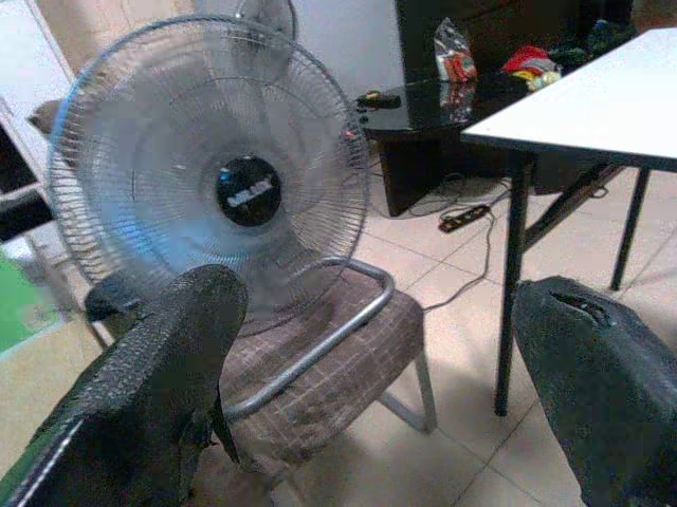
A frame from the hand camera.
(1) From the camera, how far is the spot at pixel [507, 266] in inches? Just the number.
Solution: 29.3
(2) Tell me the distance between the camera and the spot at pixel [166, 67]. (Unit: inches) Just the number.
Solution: 19.4
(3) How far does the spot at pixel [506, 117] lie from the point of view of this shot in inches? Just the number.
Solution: 25.0
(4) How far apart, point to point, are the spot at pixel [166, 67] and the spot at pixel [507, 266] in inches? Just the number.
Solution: 23.4
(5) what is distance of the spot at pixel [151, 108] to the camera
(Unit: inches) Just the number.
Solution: 19.3
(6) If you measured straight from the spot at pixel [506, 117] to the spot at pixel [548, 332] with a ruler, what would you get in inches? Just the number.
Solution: 24.6
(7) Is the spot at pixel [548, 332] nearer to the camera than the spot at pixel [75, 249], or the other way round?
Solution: spot at pixel [548, 332]
